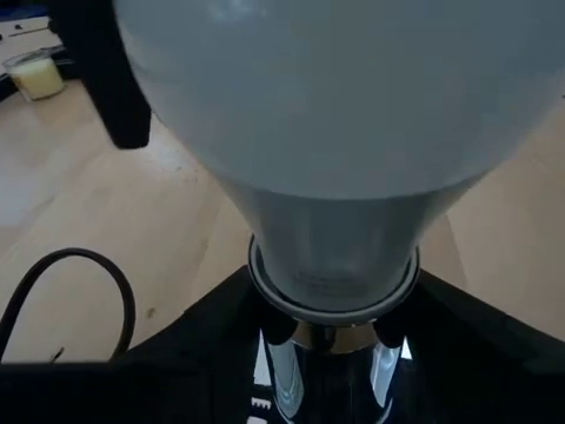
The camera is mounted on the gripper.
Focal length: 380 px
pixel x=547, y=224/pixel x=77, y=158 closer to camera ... pixel x=547, y=224
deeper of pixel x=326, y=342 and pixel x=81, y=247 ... pixel x=81, y=247
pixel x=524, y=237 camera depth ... 6.8 in
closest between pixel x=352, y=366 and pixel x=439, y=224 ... pixel x=352, y=366
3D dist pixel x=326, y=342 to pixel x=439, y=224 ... 4.8 in
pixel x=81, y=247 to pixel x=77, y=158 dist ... 4.8 in
